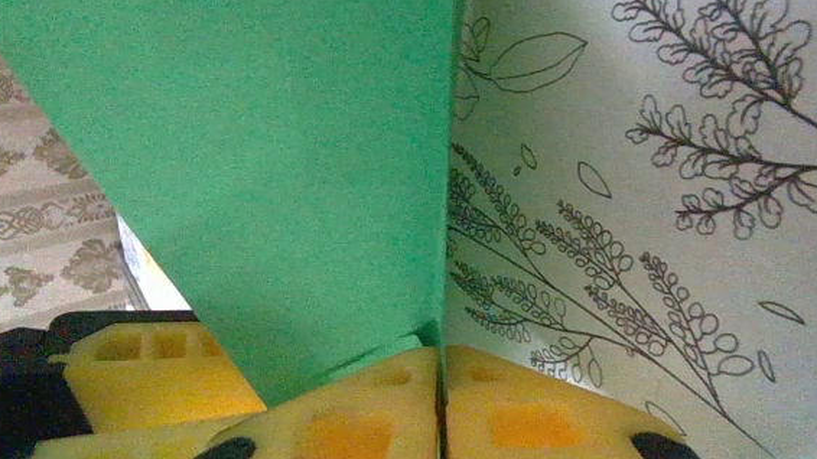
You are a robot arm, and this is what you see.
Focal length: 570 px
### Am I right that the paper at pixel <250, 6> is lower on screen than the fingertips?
no

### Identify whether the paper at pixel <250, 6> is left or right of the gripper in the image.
left

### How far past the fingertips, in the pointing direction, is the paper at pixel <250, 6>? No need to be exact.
11 mm

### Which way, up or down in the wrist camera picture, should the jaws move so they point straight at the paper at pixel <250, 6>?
up

